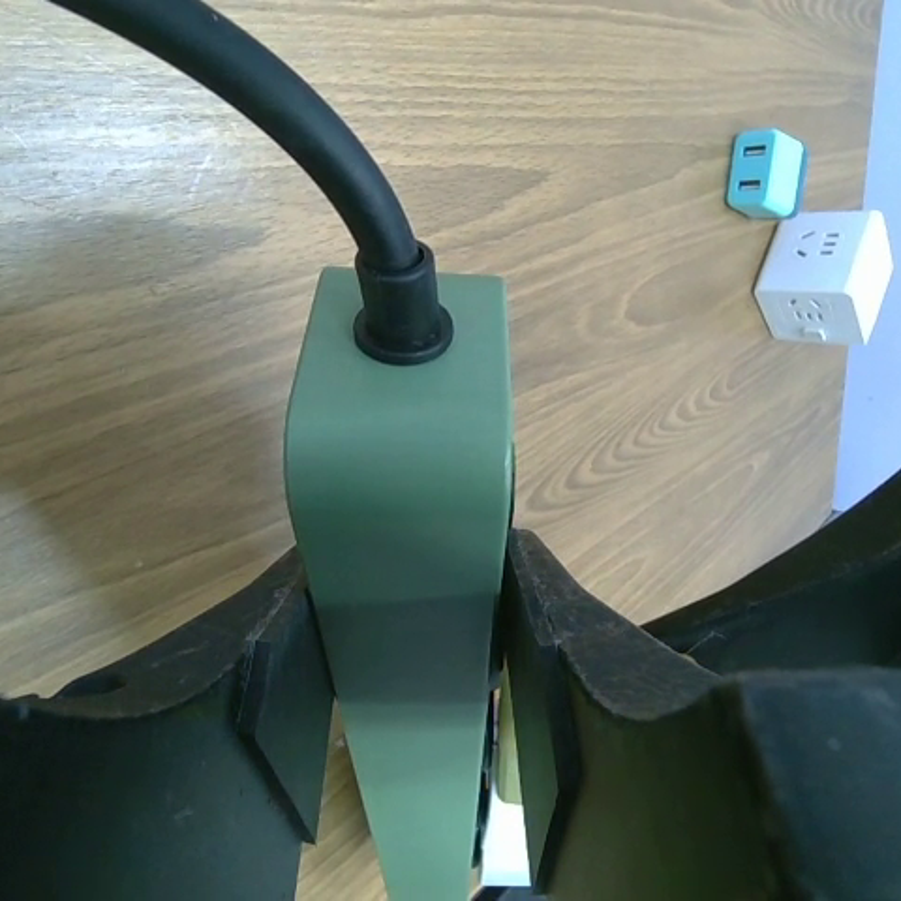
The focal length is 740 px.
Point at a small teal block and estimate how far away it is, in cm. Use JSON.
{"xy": [766, 186], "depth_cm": 39.1}
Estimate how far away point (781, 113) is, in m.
0.442
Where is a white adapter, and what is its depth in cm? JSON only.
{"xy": [828, 263], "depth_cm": 43.2}
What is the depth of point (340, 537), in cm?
10.1
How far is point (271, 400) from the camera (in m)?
0.217
